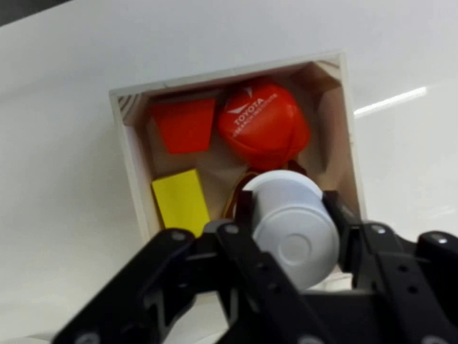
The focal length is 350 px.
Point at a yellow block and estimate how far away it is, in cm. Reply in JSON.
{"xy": [178, 189], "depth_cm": 22.4}
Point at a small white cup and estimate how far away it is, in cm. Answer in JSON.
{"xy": [294, 228], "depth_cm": 14.8}
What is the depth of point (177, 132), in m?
0.21
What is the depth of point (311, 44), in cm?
25.1
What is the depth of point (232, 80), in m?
0.20
